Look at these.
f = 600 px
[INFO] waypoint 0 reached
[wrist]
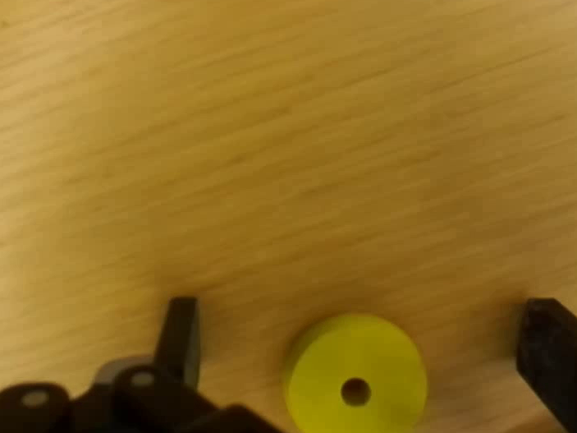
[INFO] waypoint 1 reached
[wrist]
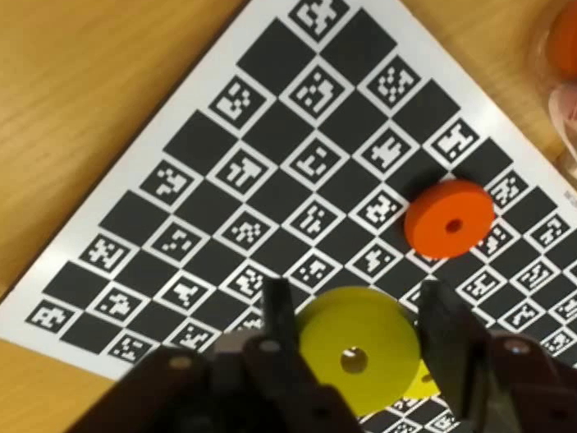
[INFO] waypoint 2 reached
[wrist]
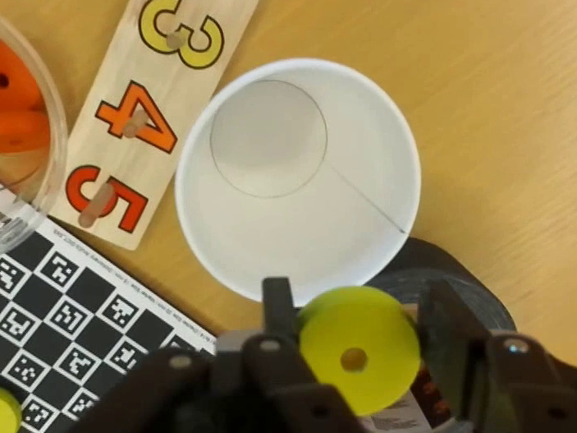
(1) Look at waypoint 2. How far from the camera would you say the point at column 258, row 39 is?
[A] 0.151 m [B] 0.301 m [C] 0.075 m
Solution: B
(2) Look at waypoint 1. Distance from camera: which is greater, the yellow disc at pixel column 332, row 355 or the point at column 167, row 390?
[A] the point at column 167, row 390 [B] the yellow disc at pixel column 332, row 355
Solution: B
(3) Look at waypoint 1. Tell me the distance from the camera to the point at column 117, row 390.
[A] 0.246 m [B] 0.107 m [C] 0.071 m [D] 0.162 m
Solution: B
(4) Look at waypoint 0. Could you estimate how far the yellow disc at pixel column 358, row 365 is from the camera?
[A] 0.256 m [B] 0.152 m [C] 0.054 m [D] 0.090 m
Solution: B
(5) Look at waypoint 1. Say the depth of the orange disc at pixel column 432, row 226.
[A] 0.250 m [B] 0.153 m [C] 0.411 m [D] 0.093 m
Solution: A
